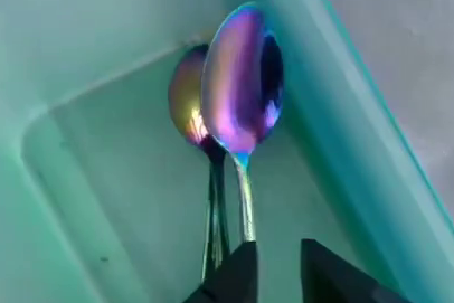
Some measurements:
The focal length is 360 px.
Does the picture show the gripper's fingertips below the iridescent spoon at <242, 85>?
Yep.

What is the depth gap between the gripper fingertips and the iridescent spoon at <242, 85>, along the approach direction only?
Around 4.8 centimetres to go.

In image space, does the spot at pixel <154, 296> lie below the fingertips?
Yep.

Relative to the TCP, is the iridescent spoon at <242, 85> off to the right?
nope

